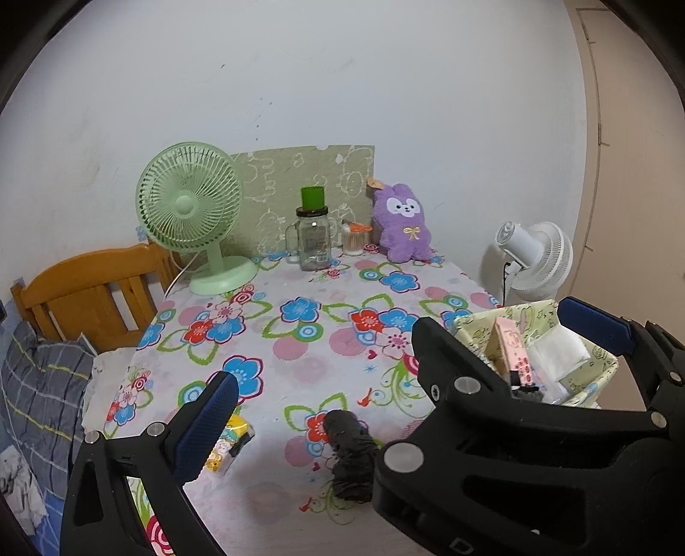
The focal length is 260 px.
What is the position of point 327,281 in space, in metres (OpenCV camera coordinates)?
(-0.039, -0.037, 0.560)

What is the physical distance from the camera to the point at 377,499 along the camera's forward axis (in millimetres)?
49

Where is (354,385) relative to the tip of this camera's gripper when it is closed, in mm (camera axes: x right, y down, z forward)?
(11, 75, 195)

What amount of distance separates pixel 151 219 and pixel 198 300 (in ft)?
0.669

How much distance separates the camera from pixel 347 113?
1.823 ft

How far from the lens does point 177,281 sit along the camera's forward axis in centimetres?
58.8

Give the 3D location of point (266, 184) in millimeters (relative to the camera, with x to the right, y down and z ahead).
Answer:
(-202, -293, 609)

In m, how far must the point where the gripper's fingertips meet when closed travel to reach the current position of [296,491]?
0.177

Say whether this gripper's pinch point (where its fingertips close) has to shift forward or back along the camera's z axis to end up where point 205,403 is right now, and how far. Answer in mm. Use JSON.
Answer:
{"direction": "back", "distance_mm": 48}

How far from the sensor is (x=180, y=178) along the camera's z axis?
35.5 centimetres

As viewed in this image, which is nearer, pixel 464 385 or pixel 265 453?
pixel 464 385

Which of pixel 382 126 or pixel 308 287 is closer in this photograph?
pixel 308 287

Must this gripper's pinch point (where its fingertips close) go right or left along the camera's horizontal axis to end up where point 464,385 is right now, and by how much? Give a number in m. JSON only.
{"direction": "right", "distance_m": 0.032}

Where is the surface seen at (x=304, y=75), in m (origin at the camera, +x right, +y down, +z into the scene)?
(-0.102, -0.555, 0.474)

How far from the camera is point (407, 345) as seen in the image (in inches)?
15.17

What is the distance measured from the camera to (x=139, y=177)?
1.594ft

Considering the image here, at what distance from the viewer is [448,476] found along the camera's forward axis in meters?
0.041

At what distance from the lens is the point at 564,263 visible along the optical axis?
1.951 ft

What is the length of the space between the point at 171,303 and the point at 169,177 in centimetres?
28.1

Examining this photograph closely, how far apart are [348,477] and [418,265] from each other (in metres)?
0.527

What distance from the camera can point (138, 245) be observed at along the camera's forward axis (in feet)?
1.807

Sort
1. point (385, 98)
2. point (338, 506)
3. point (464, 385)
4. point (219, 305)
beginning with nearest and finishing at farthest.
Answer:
point (464, 385) < point (338, 506) < point (219, 305) < point (385, 98)

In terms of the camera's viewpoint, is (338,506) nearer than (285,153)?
Yes

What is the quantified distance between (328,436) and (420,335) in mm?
198

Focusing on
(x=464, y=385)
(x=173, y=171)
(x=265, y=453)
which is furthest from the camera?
(x=173, y=171)

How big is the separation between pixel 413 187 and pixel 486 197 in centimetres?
29.0

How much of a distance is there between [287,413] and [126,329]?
31.18 inches
